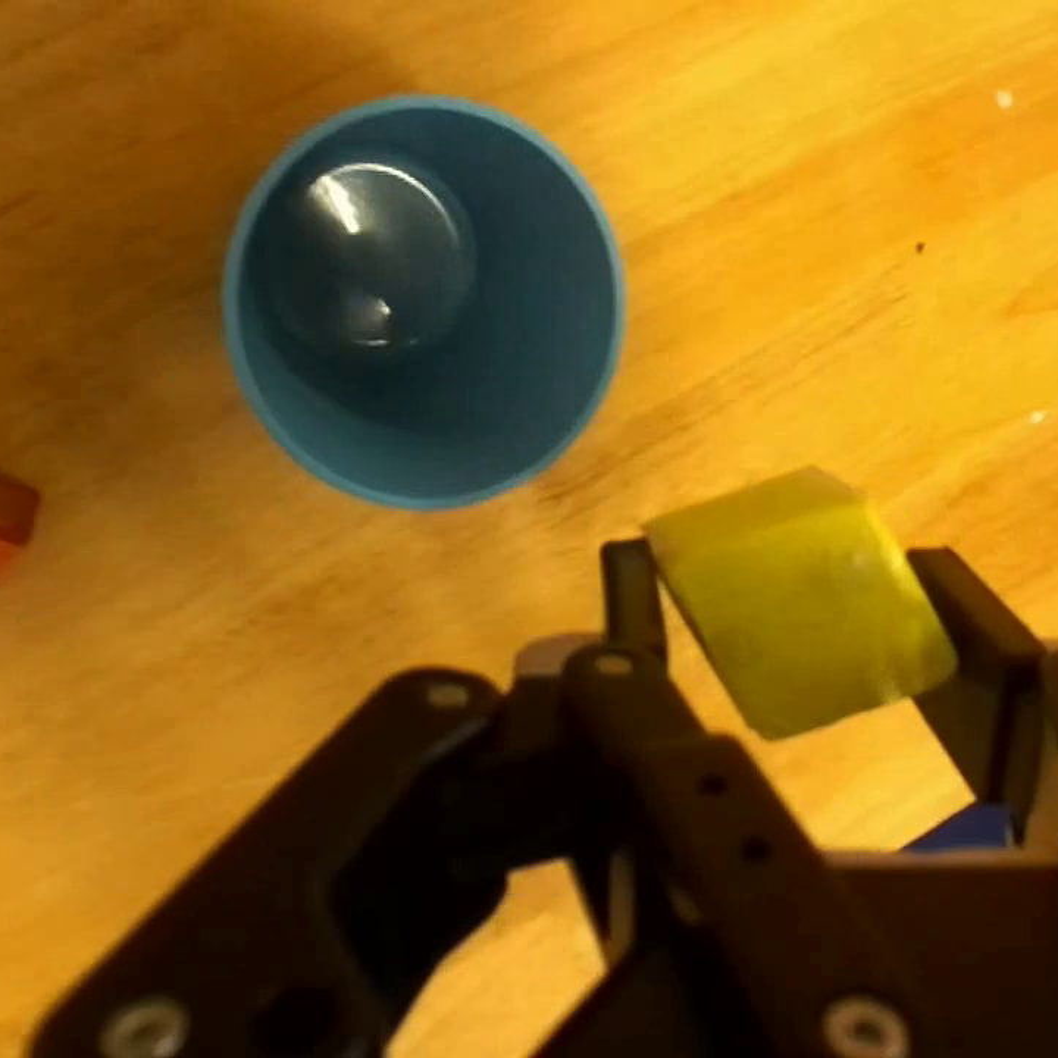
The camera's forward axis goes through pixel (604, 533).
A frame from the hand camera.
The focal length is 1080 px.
How many centimeters is the cup from the camera along each axis? The axes are x right, y down, z forward; give signed x, y, z.
(-1.2, -5.0, 23.8)
